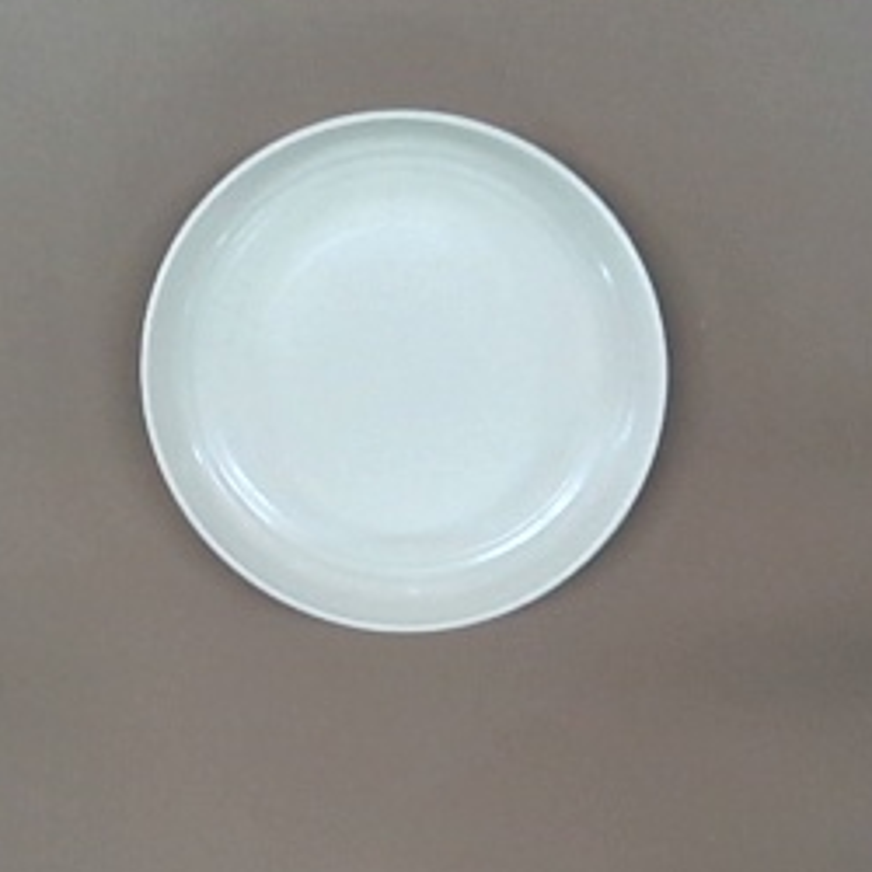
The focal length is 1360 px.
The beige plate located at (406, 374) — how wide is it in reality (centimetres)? about 20.0 cm
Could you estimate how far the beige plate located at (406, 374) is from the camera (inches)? about 20.8 in
